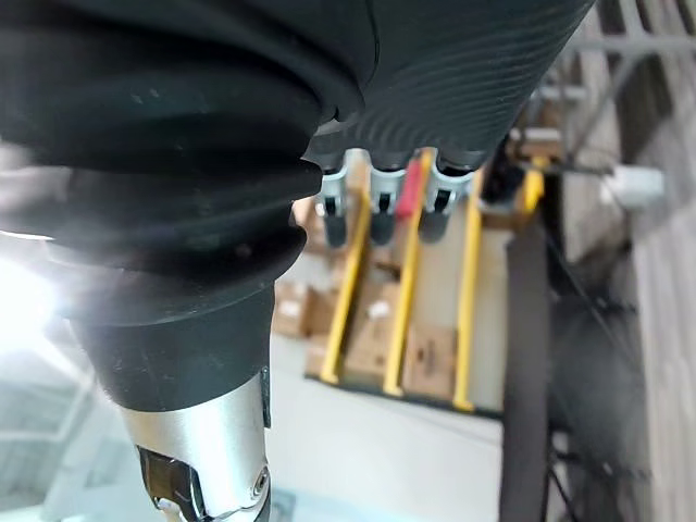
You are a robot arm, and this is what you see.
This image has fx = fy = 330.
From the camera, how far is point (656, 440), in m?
1.050
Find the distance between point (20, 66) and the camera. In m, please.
0.037
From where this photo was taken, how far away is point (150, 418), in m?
0.078
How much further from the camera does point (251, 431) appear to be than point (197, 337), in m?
0.023
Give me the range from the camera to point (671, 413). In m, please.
1.006
